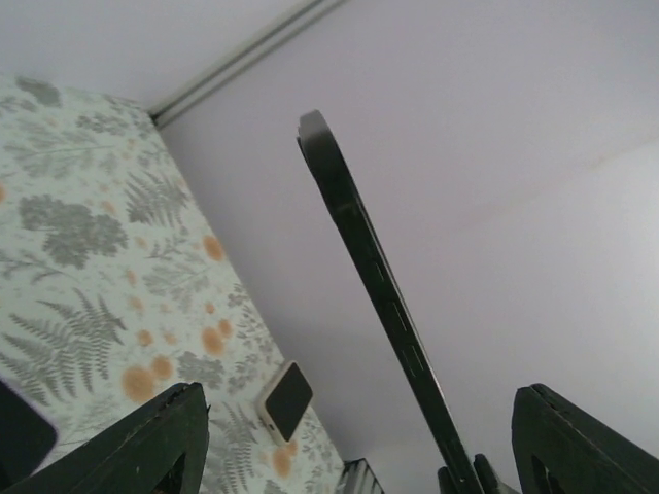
foreground pick, the point at 564,219 vs the point at 1,427 = the point at 1,427
the point at 164,447 observed depth = 3.0 inches
the point at 41,396/the point at 414,108 closer to camera = the point at 41,396
the point at 31,360 z-depth = 15.7 inches
distance from camera to the point at 147,44 = 24.0 inches
estimated 3D distance, the point at 1,427 to the point at 31,360 = 2.7 inches
measured distance the point at 164,447 to the point at 147,44 = 25.6 inches
